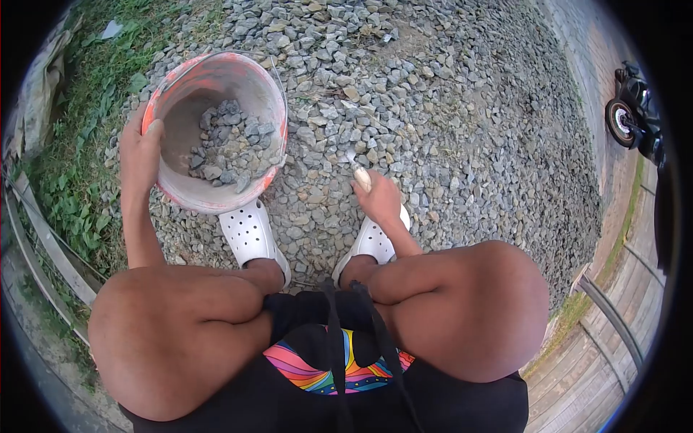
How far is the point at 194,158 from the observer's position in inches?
14.39

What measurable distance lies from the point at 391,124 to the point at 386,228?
0.23m

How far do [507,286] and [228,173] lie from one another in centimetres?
40.7

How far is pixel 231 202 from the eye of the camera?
31.9 centimetres

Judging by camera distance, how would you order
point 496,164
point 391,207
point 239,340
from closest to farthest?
point 239,340, point 391,207, point 496,164

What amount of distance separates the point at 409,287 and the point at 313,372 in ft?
0.40

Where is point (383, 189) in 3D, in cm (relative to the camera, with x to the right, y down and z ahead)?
(9.7, -5.7, 42.8)

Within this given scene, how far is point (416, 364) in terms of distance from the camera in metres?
0.14

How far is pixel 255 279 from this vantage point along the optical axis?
0.35 meters

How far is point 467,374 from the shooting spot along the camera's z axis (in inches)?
4.52

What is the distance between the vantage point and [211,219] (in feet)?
1.58

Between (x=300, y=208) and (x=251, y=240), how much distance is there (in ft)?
0.45

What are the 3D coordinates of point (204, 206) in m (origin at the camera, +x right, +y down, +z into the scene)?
(-0.185, -0.018, 0.278)

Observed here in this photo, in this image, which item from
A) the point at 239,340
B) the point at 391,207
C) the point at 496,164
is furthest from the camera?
the point at 496,164

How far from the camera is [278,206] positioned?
1.661 ft

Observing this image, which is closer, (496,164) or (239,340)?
(239,340)

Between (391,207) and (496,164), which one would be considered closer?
(391,207)

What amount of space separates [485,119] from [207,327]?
0.74 meters

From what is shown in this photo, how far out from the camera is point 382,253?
19.02 inches

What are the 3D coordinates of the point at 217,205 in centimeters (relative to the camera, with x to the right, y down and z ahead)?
(-17.4, -2.0, 29.7)

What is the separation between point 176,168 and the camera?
351 millimetres

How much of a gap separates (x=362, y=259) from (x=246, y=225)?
25.7 cm
